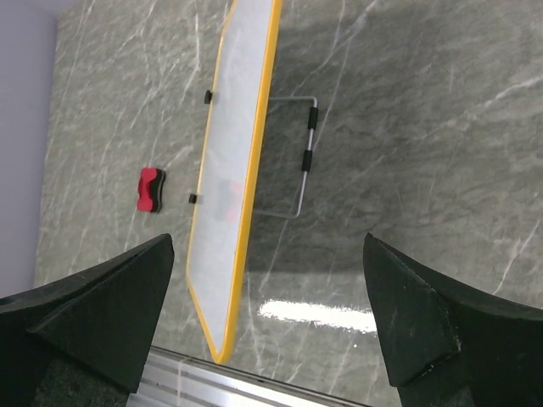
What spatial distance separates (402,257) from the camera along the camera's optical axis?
4.38 inches

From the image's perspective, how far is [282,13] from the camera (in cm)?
45.3

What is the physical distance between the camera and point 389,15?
0.376m

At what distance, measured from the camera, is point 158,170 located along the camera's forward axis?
0.532 meters

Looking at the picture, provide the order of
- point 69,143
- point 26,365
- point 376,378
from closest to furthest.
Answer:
point 26,365 → point 376,378 → point 69,143

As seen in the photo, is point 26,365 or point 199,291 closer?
point 26,365

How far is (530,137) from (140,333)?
0.346 metres

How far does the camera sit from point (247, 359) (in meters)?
0.427

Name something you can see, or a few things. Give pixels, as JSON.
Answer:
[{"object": "thin wire stand", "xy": [307, 161]}]

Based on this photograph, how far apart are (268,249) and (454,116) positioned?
25.7 centimetres

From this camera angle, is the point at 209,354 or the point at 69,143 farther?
the point at 69,143

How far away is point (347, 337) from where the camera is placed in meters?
0.364

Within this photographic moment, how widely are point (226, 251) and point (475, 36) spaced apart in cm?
32.1

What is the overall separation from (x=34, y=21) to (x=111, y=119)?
39.1 centimetres

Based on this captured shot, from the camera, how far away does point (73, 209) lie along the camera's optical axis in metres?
0.674

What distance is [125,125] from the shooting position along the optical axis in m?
0.610

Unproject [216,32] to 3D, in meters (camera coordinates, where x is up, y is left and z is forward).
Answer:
(0.262, 0.096, 0.514)

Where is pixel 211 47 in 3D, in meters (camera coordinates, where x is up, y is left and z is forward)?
(0.239, 0.104, 0.516)
